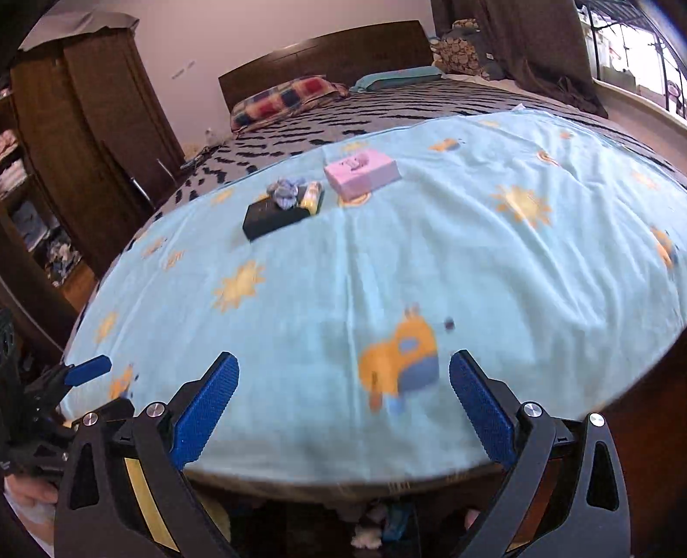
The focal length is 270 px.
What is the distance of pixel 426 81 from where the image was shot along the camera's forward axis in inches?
46.54

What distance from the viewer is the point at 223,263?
293mm

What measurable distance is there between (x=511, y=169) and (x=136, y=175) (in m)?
1.765

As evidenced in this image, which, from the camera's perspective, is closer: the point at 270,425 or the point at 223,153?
the point at 270,425

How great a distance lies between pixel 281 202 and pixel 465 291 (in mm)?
230

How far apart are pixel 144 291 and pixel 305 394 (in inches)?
13.04

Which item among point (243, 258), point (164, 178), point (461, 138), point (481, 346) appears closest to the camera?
point (481, 346)

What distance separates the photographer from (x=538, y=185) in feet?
0.690

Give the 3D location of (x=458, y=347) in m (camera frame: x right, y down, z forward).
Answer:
(0.064, 0.038, 0.136)

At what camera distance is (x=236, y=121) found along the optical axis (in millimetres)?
1249

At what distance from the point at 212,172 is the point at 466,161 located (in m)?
0.861

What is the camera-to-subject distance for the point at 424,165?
0.308m

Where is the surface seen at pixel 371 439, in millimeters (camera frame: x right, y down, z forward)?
(16, 91, 132)

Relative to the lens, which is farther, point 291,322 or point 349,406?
point 291,322

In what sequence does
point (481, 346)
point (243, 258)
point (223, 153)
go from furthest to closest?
point (223, 153) > point (243, 258) > point (481, 346)

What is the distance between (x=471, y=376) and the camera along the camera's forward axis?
0.086 meters

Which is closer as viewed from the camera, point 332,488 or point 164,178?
point 332,488

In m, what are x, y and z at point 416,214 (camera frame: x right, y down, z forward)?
(0.066, -0.058, 0.232)

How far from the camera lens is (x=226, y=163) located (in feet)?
2.865

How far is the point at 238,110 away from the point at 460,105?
1.245 meters

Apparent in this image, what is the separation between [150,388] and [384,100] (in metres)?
1.103

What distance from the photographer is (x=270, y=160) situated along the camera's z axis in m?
0.606

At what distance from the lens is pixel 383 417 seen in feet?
0.434
